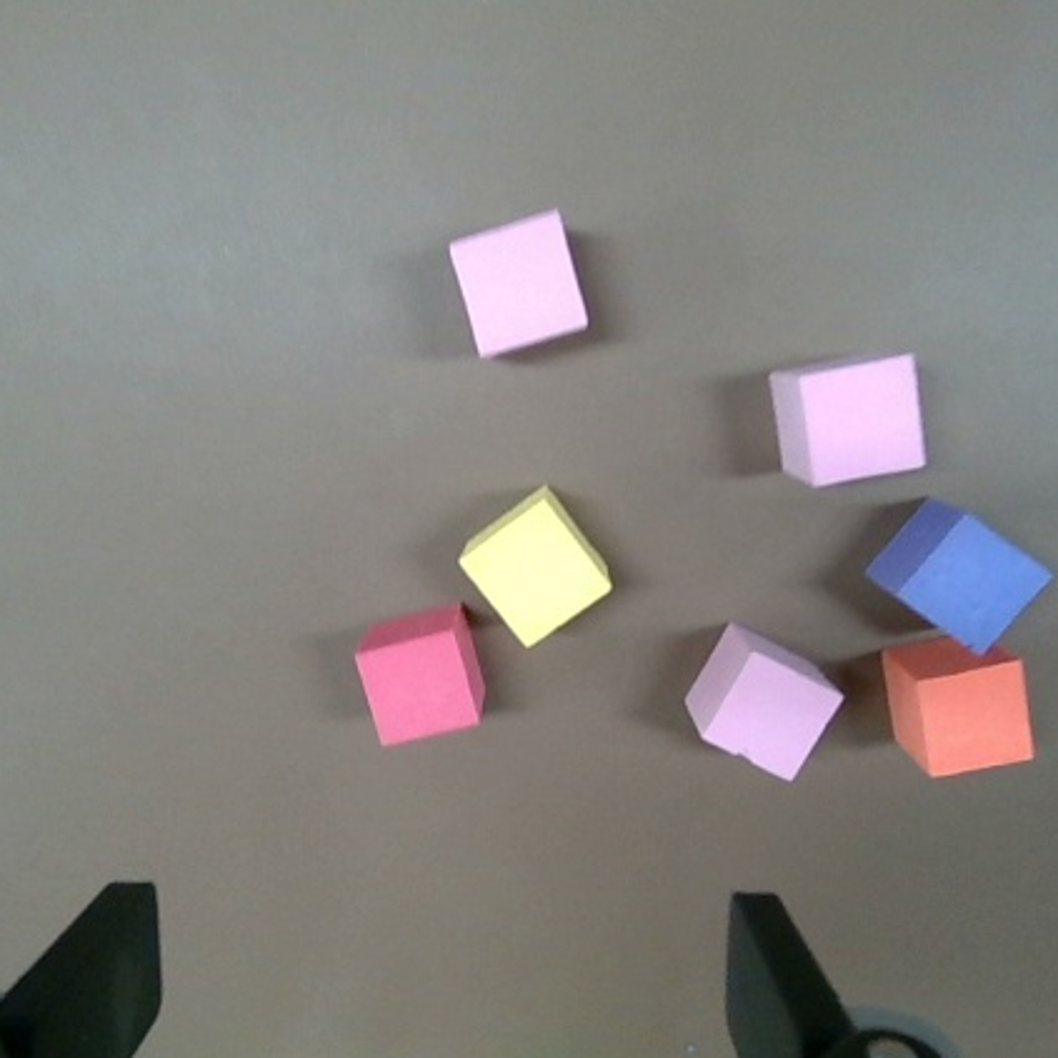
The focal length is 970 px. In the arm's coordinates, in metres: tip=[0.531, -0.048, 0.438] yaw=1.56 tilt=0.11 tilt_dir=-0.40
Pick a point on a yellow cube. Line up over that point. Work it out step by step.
Yellow cube: at (534, 564)
Where the gripper would land: (516, 554)
Error right in the image ≈ 0.010 m
Error up in the image ≈ -0.005 m
Image right, in the arm's axes = (cos(yaw), sin(yaw)) = (cos(1.56), sin(1.56)) = (0.011, 1.000)
Image up, in the arm's axes = (-sin(yaw), cos(yaw)) = (-1.000, 0.011)
Move = error right * image right + error up * image up = 0.010 * (0.011, 1.000) + (-0.005) * (-1.000, 0.011) = (0.005, 0.010) m
New position = tip + move = (0.531, -0.048) + (0.005, 0.010) = (0.536, -0.038) m
Length of the move = sqrt(0.005^2 + 0.010^2) = 0.011 m
Lined up to begin with (within 0.02 m)? 0.011 < 0.02, so yes
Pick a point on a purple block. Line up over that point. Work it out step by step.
Purple block: at (761, 704)
Where the gripper would land: (516, 554)
Error right in the image ≈ 0.138 m
Error up in the image ≈ -0.089 m
Image right, in the arm's axes = (cos(yaw), sin(yaw)) = (cos(1.56), sin(1.56)) = (0.011, 1.000)
Image up, in the arm's axes = (-sin(yaw), cos(yaw)) = (-1.000, 0.011)
Move = error right * image right + error up * image up = 0.138 * (0.011, 1.000) + (-0.089) * (-1.000, 0.011) = (0.091, 0.137) m
New position = tip + move = (0.531, -0.048) + (0.091, 0.137) = (0.622, 0.089) m
Length of the move = sqrt(0.091^2 + 0.137^2) = 0.164 m
Lined up to begin with (within 0.02 m)? 0.164 >= 0.02, so no
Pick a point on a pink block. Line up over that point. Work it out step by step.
Pink block: at (516, 276)
Where the gripper would land: (516, 554)
Error right in the image ≈ 0.003 m
Error up in the image ≈ 0.149 m
Image right, in the arm's axes = (cos(yaw), sin(yaw)) = (cos(1.56), sin(1.56)) = (0.011, 1.000)
Image up, in the arm's axes = (-sin(yaw), cos(yaw)) = (-1.000, 0.011)
Move = error right * image right + error up * image up = 0.003 * (0.011, 1.000) + 0.149 * (-1.000, 0.011) = (-0.149, 0.005) m
New position = tip + move = (0.531, -0.048) + (-0.149, 0.005) = (0.382, -0.043) m
Length of the move = sqrt((-0.149)^2 + 0.005^2) = 0.149 m
Lined up to begin with (within 0.02 m)? 0.149 >= 0.02, so no
